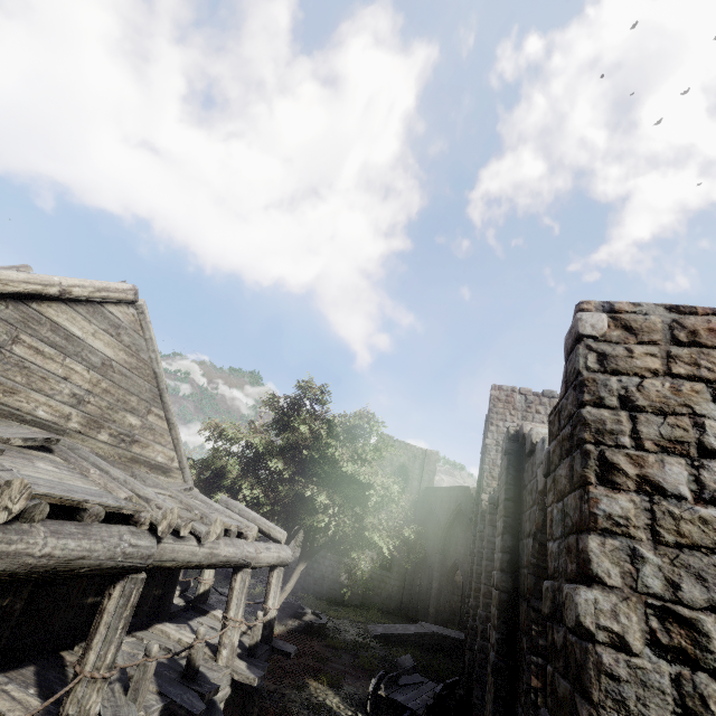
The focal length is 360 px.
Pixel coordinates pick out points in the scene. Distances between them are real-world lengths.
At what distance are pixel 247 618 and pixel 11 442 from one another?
18704 millimetres

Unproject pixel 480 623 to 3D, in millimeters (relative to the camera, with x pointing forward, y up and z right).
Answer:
(10289, -7636, 3521)

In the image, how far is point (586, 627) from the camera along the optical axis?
236 cm

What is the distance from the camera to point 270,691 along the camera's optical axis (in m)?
11.4

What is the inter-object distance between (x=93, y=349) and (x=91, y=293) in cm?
102

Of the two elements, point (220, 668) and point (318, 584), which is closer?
point (220, 668)

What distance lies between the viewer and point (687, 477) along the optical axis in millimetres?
2631

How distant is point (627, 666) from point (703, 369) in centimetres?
230

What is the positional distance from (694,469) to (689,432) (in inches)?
11.4

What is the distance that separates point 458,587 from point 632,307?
34.1 metres

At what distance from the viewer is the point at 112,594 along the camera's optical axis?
15.4ft

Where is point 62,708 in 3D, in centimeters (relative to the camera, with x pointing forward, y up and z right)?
(419, -411, -346)

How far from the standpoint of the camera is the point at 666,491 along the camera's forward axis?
2.62 metres

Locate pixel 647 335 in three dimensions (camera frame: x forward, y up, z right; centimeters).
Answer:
(323, 21, 261)

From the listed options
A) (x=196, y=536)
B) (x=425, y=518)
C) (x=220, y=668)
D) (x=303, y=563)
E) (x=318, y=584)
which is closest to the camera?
(x=196, y=536)

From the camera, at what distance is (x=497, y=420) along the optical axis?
18172 millimetres

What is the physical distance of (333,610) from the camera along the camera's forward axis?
24.3 m

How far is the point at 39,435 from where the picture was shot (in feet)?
16.9

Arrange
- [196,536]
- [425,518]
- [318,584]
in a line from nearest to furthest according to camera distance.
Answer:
[196,536]
[318,584]
[425,518]

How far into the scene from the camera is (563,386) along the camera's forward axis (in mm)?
3742

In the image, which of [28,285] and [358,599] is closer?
[28,285]

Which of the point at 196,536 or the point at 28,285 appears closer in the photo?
the point at 28,285

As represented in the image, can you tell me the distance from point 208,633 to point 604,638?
10.5 metres
